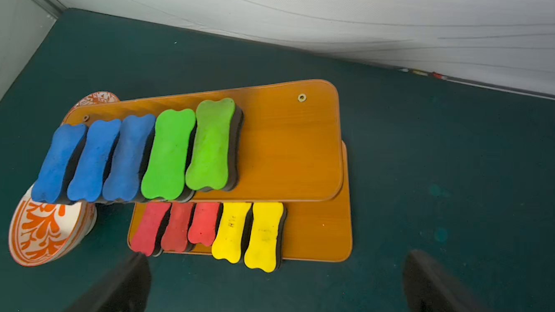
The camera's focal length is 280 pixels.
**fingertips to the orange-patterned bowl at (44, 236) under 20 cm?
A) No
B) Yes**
A

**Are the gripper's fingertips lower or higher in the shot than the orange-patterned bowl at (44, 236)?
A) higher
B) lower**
B

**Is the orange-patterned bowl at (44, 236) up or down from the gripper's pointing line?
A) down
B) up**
A

